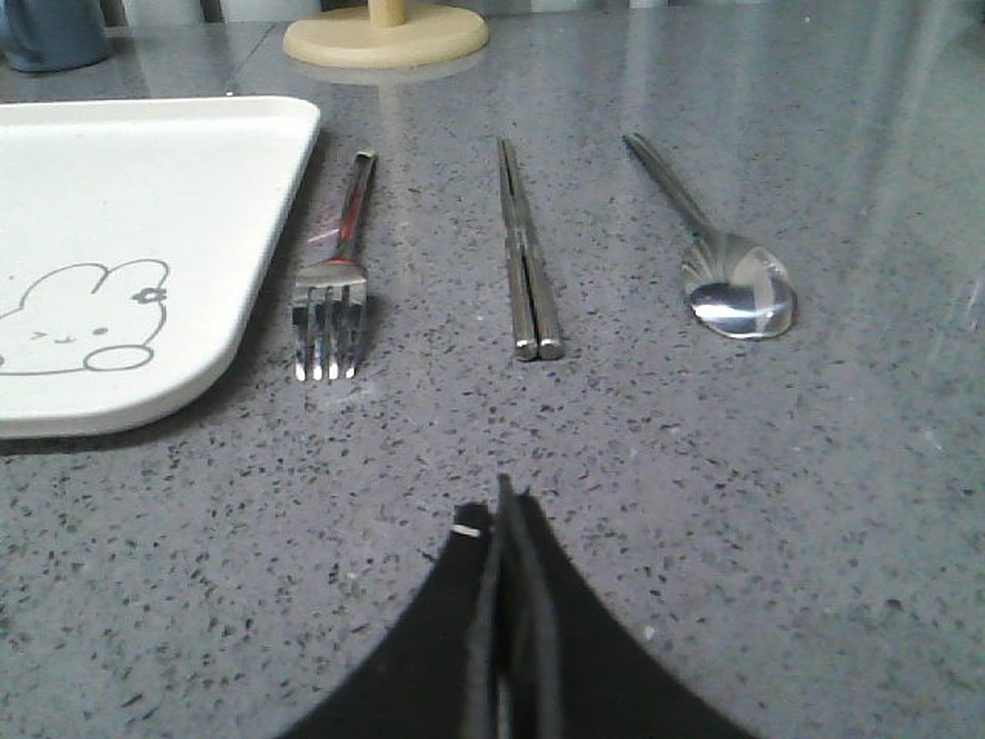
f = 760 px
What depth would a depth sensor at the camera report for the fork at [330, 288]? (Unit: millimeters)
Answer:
The fork at [330, 288] is at a depth of 249 mm.
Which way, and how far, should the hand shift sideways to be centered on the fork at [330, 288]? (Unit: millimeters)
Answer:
The side-to-side move that centers the gripper on the fork at [330, 288] is 56 mm left.
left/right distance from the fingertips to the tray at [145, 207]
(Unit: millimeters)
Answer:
The sideways correction needed to align the end effector with the tray is 153 mm left.
